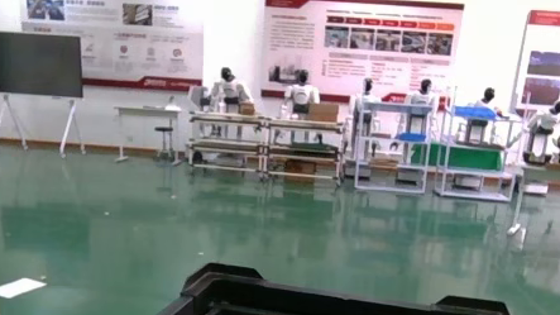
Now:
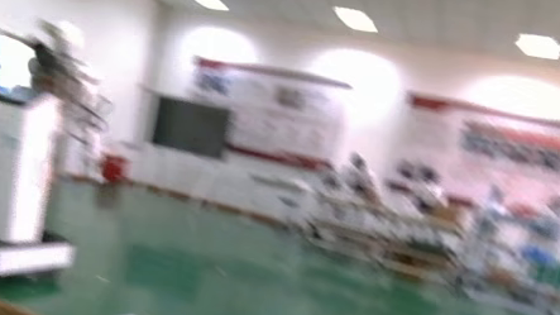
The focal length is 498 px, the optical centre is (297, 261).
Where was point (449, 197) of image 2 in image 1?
[322, 95]
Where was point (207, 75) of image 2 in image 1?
[38, 0]
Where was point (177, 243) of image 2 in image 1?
[53, 195]
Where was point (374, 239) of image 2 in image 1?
[258, 151]
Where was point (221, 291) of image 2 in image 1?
[112, 234]
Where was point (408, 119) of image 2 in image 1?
[270, 21]
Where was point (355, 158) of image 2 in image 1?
[223, 71]
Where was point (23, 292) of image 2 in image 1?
out of view
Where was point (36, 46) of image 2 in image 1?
out of view
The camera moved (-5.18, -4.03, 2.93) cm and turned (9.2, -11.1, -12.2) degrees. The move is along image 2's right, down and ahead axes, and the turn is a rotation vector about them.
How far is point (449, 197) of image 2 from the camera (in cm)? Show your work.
Same point in image 1: (322, 95)
Lens distortion: small
Corrected for the turn = (322, 95) rotated by (-9.2, 11.1, 12.2) degrees = (444, 195)
Shift in x = 444 - 449 = -5 px, too small to triangulate
Depth by eye ≈ 692.7 cm
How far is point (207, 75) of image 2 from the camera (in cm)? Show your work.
Same point in image 1: (38, 0)
Lens distortion: small
Corrected for the turn = (38, 0) rotated by (-9.2, 11.1, 12.2) degrees = (207, 75)
Shift in x = 207 - 207 = 0 px, too small to triangulate
Depth by eye ≈ 796.2 cm
